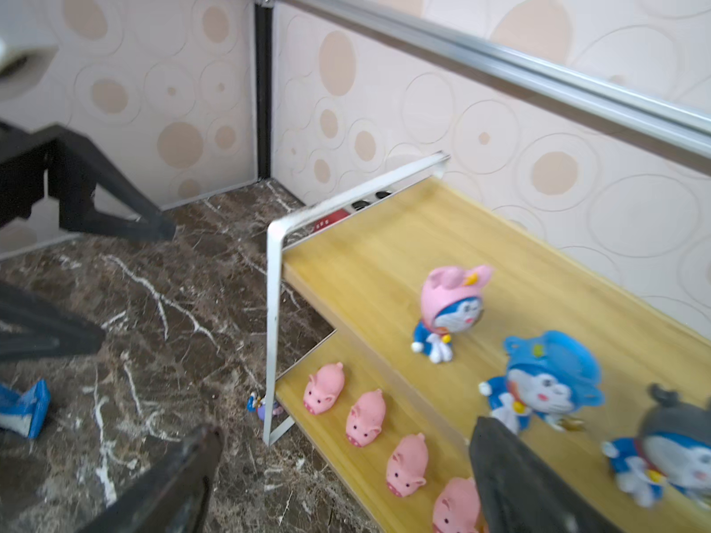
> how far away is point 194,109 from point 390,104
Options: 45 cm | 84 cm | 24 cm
45 cm
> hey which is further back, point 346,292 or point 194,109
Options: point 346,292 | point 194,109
point 194,109
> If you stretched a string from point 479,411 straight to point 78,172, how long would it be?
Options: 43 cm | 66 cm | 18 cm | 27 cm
27 cm
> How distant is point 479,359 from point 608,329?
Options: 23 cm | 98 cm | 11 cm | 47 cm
11 cm
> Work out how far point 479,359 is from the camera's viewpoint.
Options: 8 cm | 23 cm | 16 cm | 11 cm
16 cm
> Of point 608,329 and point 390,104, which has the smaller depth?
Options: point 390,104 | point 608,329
point 608,329
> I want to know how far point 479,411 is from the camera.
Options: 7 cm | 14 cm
14 cm
